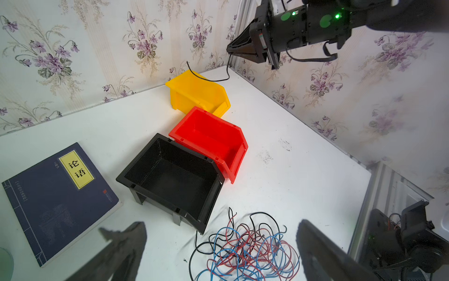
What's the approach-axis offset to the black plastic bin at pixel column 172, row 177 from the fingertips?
23.5 cm
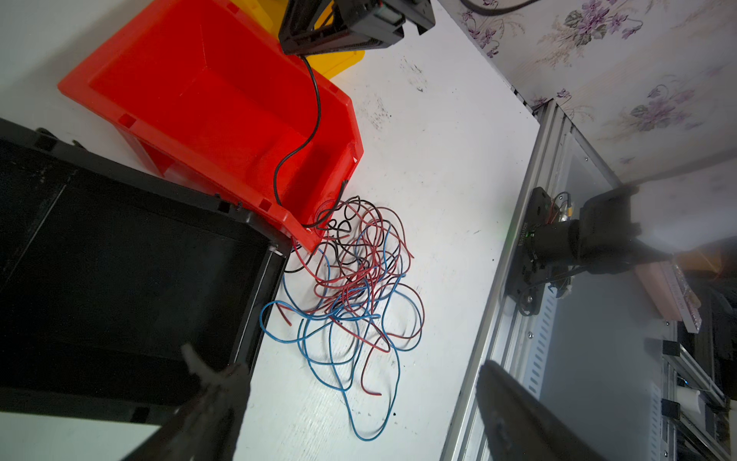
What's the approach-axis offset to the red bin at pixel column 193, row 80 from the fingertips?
21.0 cm
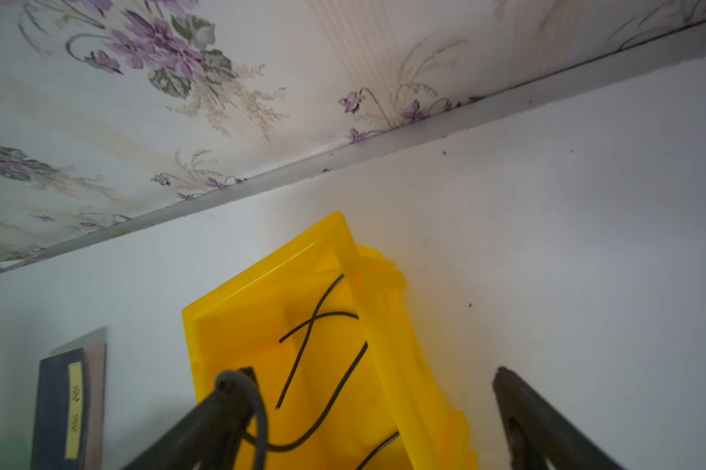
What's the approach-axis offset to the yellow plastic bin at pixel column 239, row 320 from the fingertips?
7.2 cm
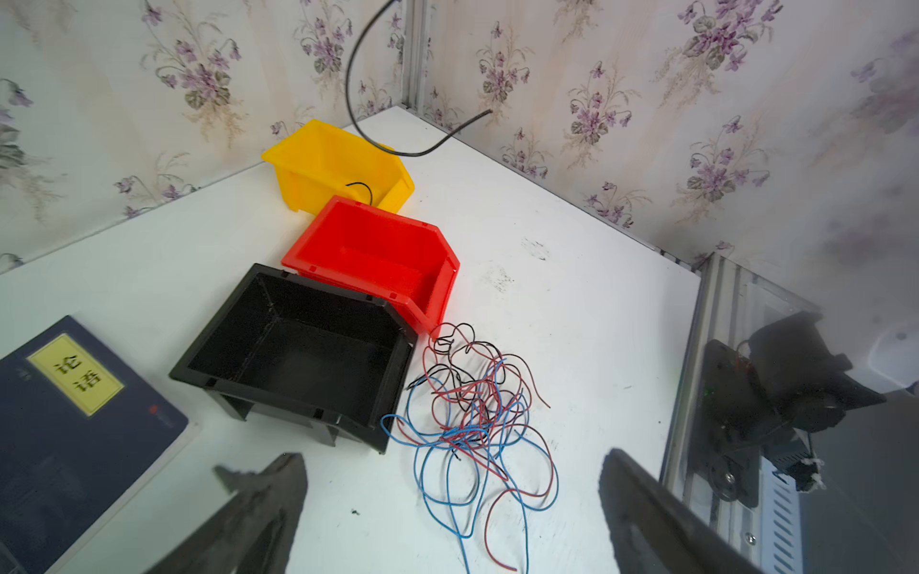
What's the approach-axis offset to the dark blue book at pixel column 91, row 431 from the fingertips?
13.1 cm
